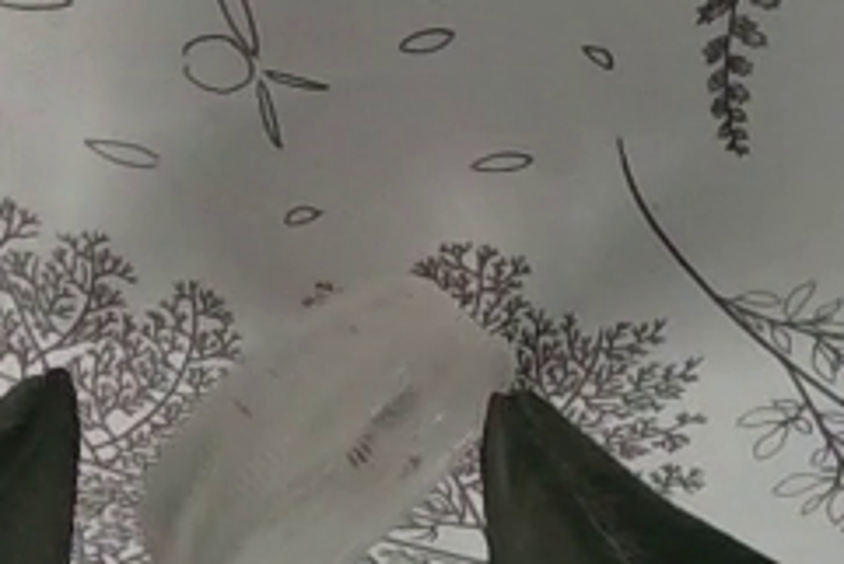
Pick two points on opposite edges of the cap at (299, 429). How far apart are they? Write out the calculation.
Physical size ≈ 2.6 cm
Opposite edges: (238, 362), (391, 530)
Size in the image = √((391 - 238)² + (530 - 362)²) = 227 px
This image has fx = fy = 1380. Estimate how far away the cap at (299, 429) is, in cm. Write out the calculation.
Depth = focal length × physical size / size in the image = 1380 × 2.6 / 227 = 15.8 cm
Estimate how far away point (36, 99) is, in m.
0.139
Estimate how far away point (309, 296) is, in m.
0.150
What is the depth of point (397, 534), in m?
0.172
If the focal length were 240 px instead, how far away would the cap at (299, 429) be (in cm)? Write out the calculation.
Depth = focal length × physical size / size in the image = 240 × 2.6 / 227 = 2.7 cm
